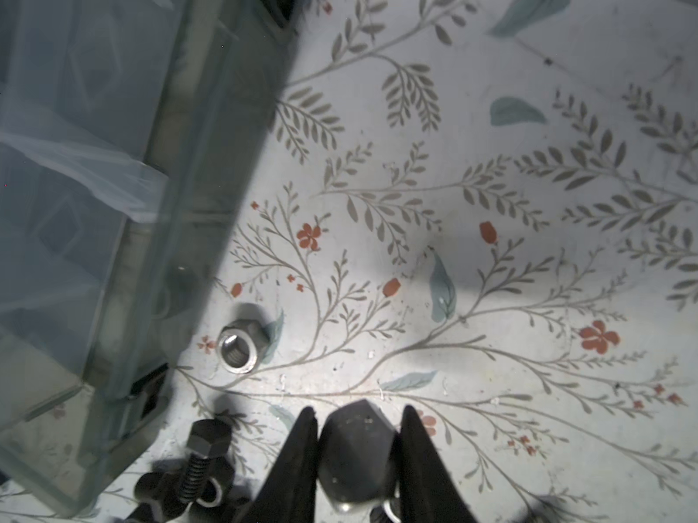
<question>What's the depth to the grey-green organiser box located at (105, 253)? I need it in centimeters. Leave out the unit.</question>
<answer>16.9</answer>
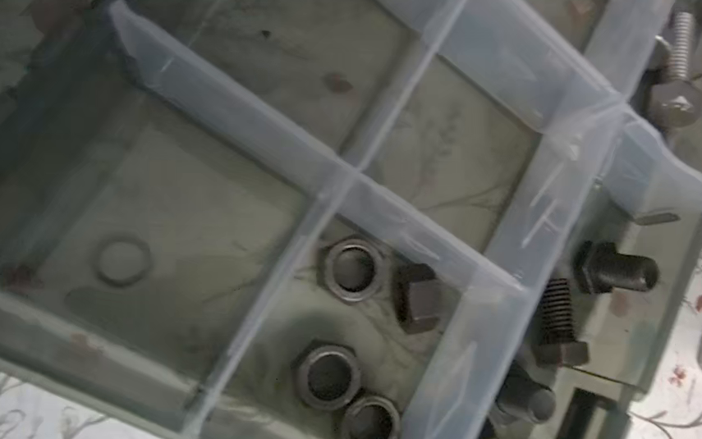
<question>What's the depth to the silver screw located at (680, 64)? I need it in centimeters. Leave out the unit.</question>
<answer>23.3</answer>
